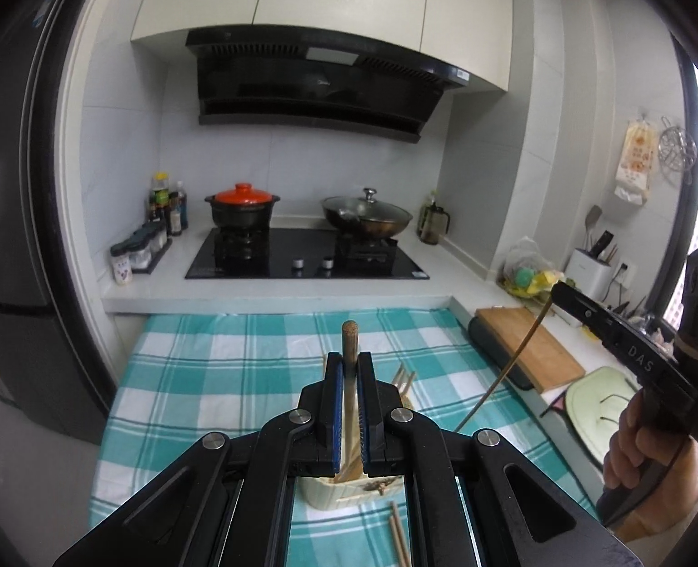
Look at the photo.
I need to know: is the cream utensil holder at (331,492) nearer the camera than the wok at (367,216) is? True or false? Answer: true
